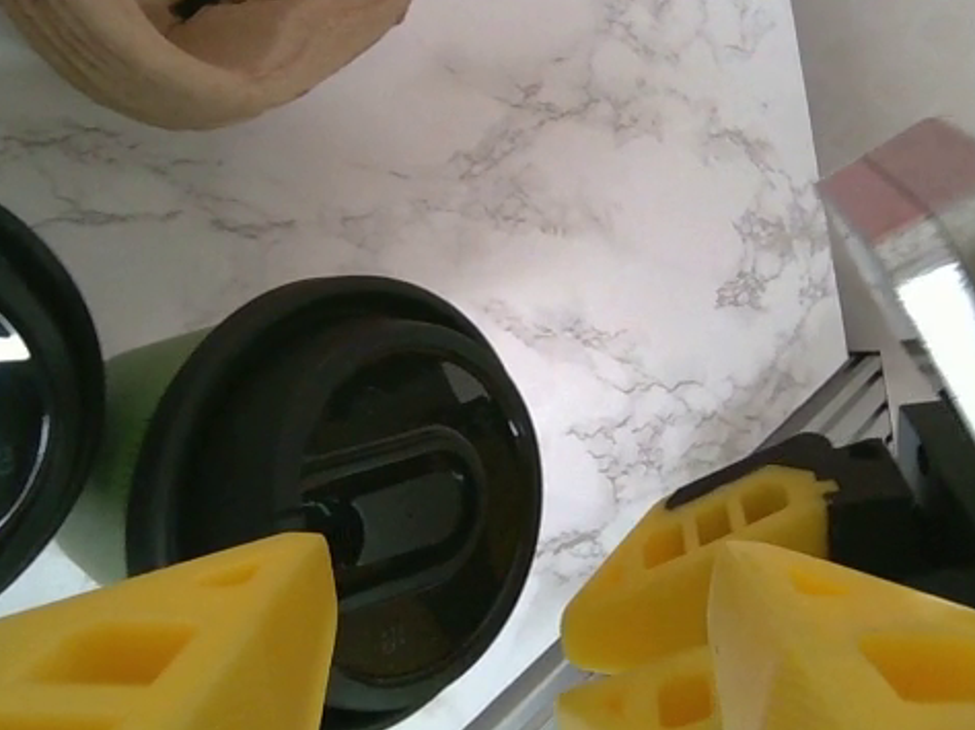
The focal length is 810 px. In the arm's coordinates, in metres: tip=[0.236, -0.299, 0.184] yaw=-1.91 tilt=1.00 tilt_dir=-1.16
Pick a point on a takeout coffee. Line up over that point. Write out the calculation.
Takeout coffee: at (346, 504)
Spot straight below the gripper: (298, 532)
Offset right in the picture ~ 0.012 m
Offset up in the picture ~ 0.003 m
Picture right, in the arm's axes = (cos(yaw), sin(yaw)) = (cos(-1.91), sin(-1.91)) = (-0.333, -0.943)
Picture up, in the arm's axes = (-sin(yaw), cos(yaw)) = (0.943, -0.333)
Move = offset right * picture right + offset up * picture up = 0.012 * (-0.333, -0.943) + 0.003 * (0.943, -0.333) = (-0.001, -0.012) m
Target = tip + move = (0.236, -0.299) + (-0.001, -0.012) = (0.235, -0.311) m
Length of the move = sqrt((-0.001)**2 + (-0.012)**2) = 0.012 m
Lined up to begin with (within 0.02 m)? 0.012 < 0.02, so yes
